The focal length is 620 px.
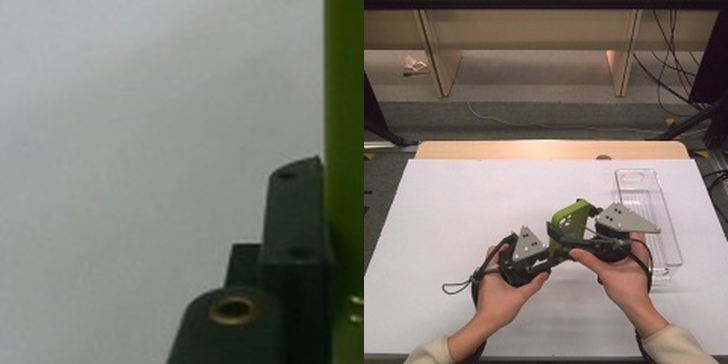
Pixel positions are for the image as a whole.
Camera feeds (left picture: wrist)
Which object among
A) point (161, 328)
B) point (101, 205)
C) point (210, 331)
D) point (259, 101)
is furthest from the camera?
point (259, 101)

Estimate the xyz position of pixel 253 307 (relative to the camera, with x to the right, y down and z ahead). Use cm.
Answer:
(0.9, 1.5, 7.3)

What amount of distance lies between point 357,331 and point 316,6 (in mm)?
214

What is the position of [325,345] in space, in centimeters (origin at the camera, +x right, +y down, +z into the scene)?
(1.8, 2.1, 7.8)

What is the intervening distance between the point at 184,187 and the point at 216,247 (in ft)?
0.090

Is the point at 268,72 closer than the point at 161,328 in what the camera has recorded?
No

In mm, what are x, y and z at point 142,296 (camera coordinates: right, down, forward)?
(-11, 35, 196)

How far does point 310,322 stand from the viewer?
0.077 meters

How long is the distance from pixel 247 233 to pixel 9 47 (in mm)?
140

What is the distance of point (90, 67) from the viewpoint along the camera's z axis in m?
0.266

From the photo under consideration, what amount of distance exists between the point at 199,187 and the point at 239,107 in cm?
4.1

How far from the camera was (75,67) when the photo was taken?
0.877ft

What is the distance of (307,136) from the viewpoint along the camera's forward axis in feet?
0.749

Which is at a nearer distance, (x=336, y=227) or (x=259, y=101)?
(x=336, y=227)

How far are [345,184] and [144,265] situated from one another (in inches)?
5.10

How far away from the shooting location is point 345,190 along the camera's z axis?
81 mm

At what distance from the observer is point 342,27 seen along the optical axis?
68mm

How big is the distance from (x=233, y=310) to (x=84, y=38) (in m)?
0.223

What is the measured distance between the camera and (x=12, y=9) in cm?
29.6

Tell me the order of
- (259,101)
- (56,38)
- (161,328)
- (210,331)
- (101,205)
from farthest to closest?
(56,38) → (259,101) → (101,205) → (161,328) → (210,331)

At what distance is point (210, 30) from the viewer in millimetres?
273

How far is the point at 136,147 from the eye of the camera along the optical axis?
0.771ft

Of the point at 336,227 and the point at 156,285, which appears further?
the point at 156,285
